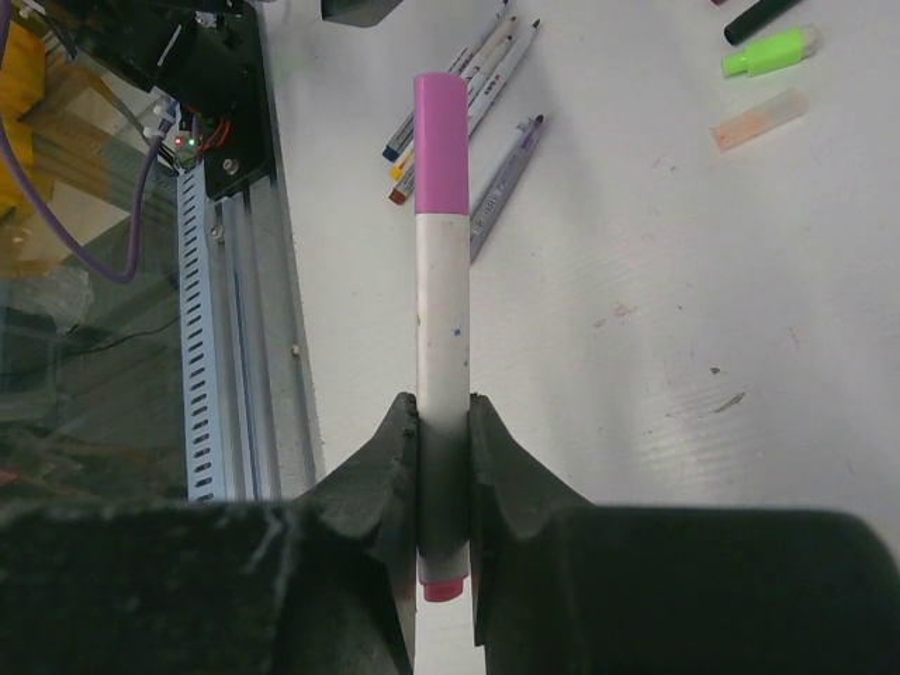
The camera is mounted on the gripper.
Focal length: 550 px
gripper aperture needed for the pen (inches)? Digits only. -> 0.5
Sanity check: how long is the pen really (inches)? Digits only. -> 4.5
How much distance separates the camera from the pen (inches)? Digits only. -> 4.8
